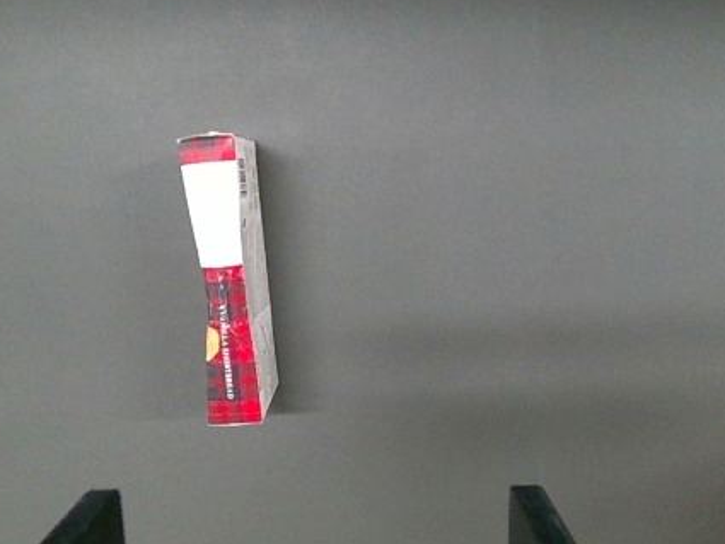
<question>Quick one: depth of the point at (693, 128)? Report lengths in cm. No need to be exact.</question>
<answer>52 cm</answer>
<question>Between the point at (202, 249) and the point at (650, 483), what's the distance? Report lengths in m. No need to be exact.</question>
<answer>0.43 m</answer>
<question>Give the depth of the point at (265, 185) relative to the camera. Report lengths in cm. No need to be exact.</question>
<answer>54 cm</answer>
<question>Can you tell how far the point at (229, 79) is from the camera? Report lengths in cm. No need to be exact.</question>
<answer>52 cm</answer>
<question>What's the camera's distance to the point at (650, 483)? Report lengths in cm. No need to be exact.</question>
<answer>57 cm</answer>
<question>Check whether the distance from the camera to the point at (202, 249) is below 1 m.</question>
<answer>yes</answer>
